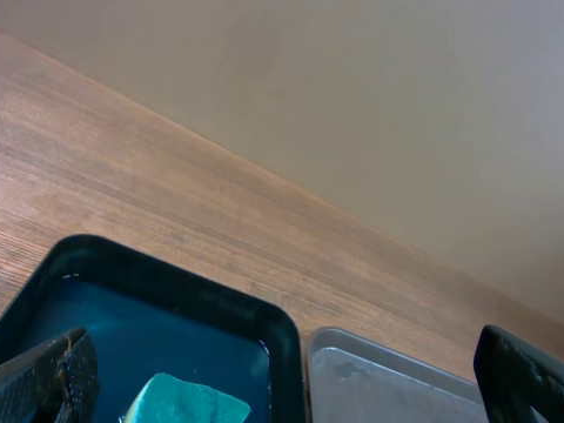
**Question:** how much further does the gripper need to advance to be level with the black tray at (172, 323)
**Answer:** Approximately 15.4 centimeters.

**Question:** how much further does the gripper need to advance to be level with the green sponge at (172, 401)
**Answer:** Approximately 7.4 centimeters.

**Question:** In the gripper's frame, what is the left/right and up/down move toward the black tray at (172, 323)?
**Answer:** It's 8.7 centimeters left and 13.3 centimeters down in the gripper's frame.

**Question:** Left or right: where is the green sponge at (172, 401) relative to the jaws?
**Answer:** Left.

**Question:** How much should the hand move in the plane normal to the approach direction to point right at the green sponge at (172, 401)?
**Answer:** Move 6.3 centimeters left and 11.7 centimeters down.

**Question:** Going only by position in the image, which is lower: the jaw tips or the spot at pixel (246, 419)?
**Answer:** The spot at pixel (246, 419) is lower in the image.

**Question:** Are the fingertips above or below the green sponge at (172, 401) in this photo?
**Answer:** The fingertips appear above the green sponge at (172, 401) in the photo.

